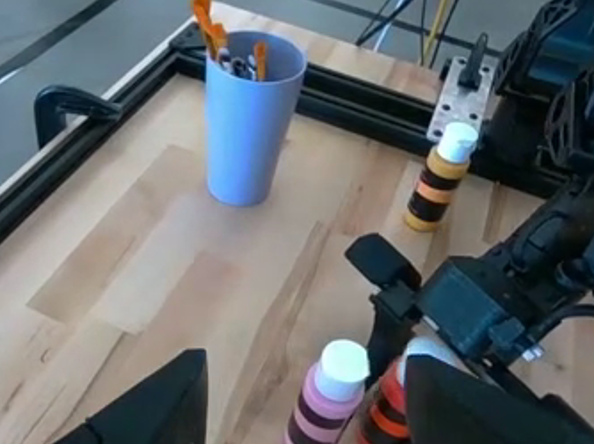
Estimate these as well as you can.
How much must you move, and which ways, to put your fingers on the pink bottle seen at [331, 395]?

3.0 cm to the right, 11.0 cm down, 17.1 cm forward

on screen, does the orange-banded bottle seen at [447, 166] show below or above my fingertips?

above

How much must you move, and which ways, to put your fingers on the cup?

1.7 cm to the left, 2.3 cm up, 34.9 cm forward

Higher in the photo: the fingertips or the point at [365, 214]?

the point at [365, 214]

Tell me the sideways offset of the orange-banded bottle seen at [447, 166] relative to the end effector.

14.4 cm to the right

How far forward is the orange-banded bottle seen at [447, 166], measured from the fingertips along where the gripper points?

37.4 cm

